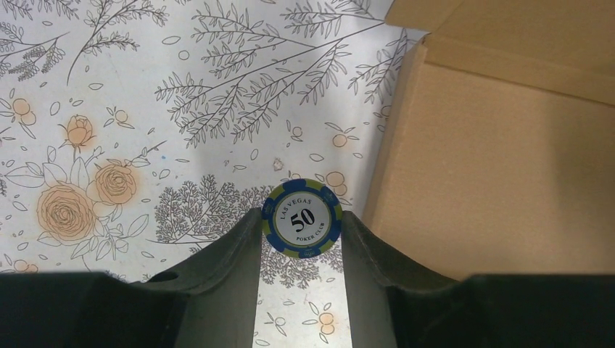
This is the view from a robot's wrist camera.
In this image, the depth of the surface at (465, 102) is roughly 18.6 cm.
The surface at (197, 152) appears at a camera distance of 19.6 cm.
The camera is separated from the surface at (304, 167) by 19.6 cm.
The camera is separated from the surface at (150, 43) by 18.7 cm.
